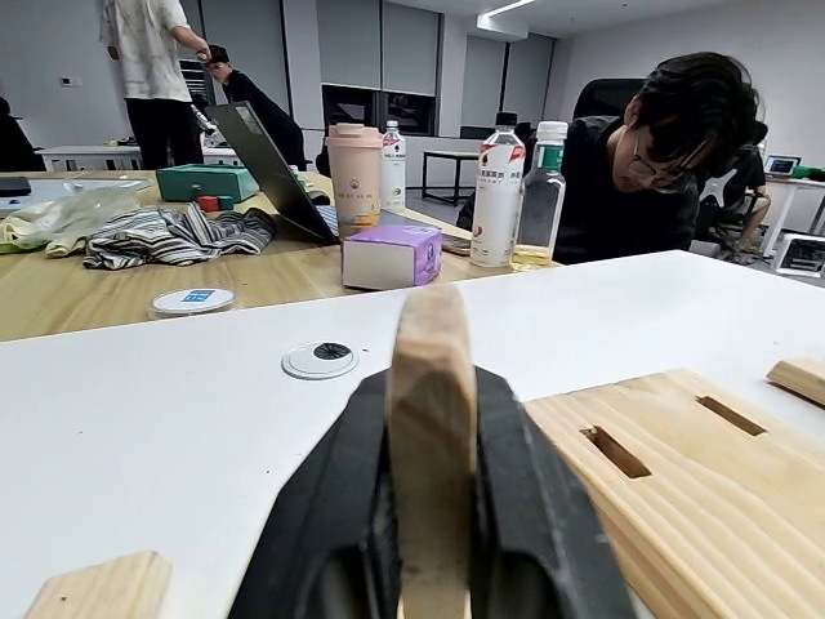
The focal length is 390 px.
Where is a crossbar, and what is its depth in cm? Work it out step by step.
Location: (428, 386)
Edges: (389, 451), (476, 451)
Apparent size = 476 - 389 = 87 px
True size ≈ 1.4 cm
Distance = focal length × true size / apparent size = 390 × 1.4 / 87 = 6.3 cm
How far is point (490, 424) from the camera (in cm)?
6.7
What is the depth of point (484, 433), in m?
0.065
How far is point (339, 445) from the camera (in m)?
0.064
